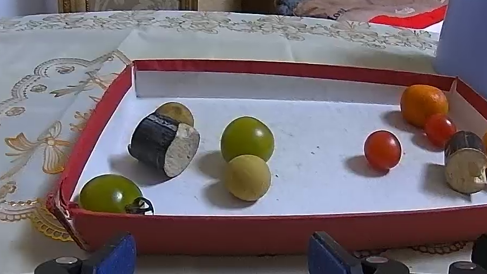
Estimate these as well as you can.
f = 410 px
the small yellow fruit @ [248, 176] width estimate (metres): 0.027
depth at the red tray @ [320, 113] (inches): 13.3
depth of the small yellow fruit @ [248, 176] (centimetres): 22.8
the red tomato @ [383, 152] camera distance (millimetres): 258
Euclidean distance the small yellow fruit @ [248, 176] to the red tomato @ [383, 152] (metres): 0.099
